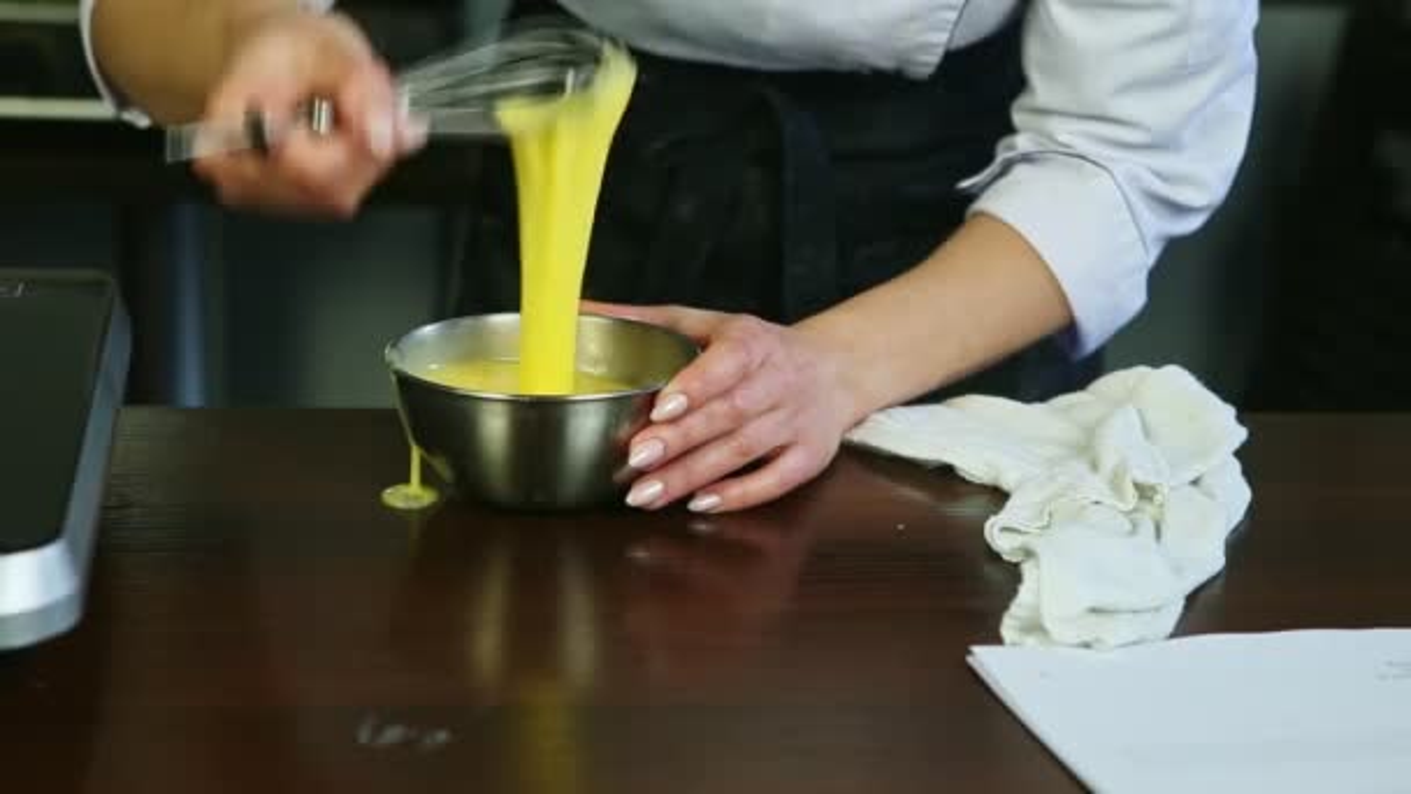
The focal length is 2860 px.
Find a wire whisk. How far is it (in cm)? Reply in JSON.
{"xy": [435, 89], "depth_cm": 164.3}
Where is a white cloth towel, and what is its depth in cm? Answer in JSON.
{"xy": [1094, 497], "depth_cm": 159.0}
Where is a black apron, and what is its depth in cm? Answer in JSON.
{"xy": [783, 196], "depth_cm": 200.6}
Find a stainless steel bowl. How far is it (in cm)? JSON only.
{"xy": [532, 423], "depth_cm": 153.1}
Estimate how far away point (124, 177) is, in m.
2.75
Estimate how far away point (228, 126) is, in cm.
152.9
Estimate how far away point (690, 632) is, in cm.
145.2
